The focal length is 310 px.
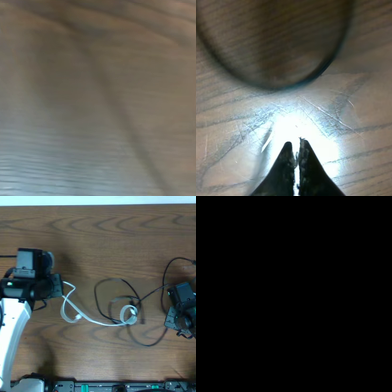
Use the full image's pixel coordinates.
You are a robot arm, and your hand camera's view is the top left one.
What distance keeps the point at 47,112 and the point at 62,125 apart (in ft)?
0.050

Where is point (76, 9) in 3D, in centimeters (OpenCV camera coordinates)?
(-1.6, -7.0, 25.0)

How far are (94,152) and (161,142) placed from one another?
0.189 ft

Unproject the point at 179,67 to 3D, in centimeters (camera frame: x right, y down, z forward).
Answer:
(7.0, -2.6, 26.2)

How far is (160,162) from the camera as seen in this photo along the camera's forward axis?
0.851 ft

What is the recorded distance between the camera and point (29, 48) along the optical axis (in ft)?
0.801

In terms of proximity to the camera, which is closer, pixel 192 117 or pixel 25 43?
pixel 25 43

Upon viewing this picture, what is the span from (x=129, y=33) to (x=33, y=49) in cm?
7.8

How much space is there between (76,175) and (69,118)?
1.83 inches

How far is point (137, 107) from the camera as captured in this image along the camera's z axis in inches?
10.10

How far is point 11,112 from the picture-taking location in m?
0.242

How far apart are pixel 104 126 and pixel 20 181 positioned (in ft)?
0.257

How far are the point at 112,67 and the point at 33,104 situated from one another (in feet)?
0.227

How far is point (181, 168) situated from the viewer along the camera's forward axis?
0.262 metres

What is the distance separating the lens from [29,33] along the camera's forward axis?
0.801ft

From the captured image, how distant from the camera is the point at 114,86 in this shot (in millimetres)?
254

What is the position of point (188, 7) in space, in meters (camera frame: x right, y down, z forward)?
(0.077, -0.078, 0.264)

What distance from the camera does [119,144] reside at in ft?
0.834

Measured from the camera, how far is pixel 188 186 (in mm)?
263
